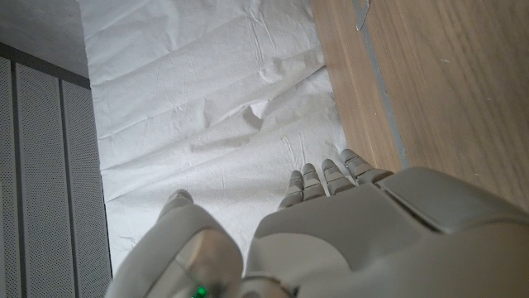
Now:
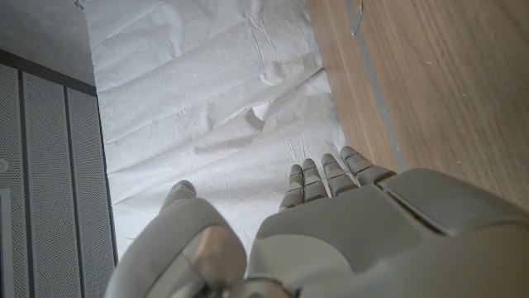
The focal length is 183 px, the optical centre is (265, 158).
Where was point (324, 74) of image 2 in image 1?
[326, 72]
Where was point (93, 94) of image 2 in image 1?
[88, 88]
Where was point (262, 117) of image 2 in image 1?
[260, 116]
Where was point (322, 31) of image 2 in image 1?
[325, 26]
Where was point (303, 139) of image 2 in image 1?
[303, 139]
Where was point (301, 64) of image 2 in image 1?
[302, 61]
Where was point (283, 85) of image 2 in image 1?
[283, 83]
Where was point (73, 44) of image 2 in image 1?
[68, 35]
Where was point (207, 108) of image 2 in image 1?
[204, 105]
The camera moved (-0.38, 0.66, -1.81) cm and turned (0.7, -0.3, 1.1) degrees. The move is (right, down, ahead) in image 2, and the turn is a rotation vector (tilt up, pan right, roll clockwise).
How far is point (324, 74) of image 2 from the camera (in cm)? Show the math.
In image 1: (326, 72)
Lens distortion: small, but non-square pixels can throw off triangulation
Estimated depth ~ 56.3 cm
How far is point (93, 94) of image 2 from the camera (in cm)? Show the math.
In image 1: (88, 88)
Lens distortion: small, but non-square pixels can throw off triangulation
Estimated depth ~ 133.6 cm
